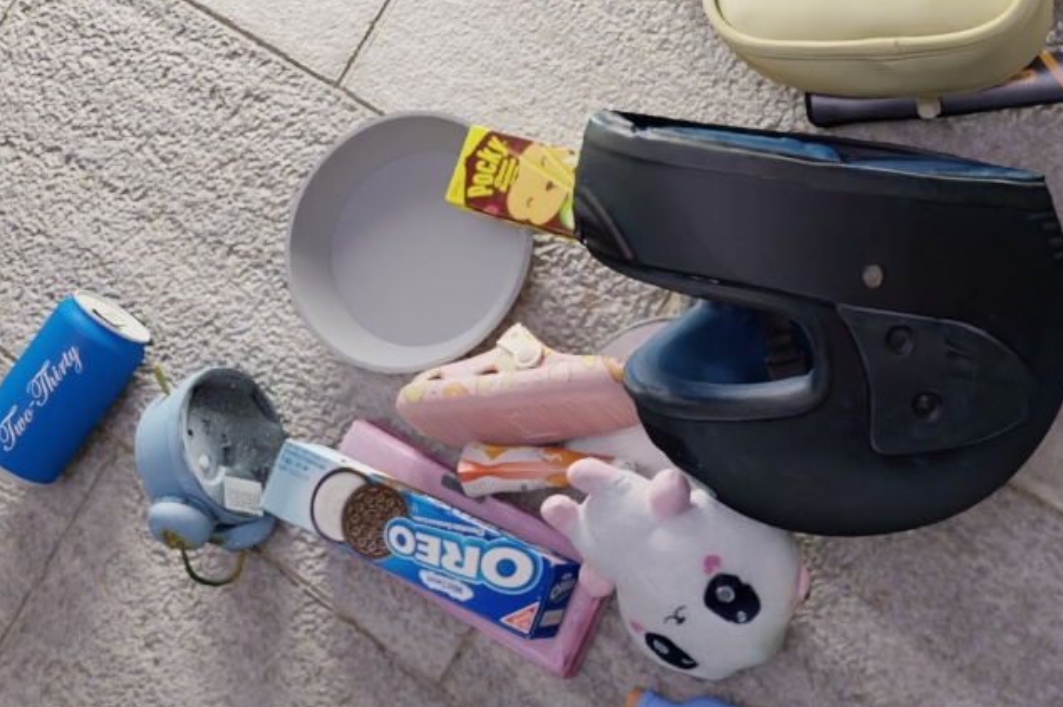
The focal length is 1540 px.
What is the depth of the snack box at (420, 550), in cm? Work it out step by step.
Edge pixels: (270, 471), (565, 607)
True span ≈ 22.5 cm
Apparent span = sqrt((565 - 270)^2 + (607 - 471)^2) = 325 px
Distance = focal length * true span / apparent span = 1540 * 22.5 / 325 = 106.6 cm
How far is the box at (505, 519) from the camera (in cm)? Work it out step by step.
Edge pixels: (336, 446), (602, 609)
True span ≈ 22.4 cm
Apparent span = sqrt((602 - 336)^2 + (609 - 446)^2) = 312 px
Distance = focal length * true span / apparent span = 1540 * 22.4 / 312 = 110.6 cm
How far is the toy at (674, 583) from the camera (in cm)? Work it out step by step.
Edge pixels: (546, 498), (783, 639)
True span ≈ 17.9 cm
Apparent span = sqrt((783 - 546)^2 + (639 - 498)^2) = 276 px
Distance = focal length * true span / apparent span = 1540 * 17.9 / 276 = 99.9 cm
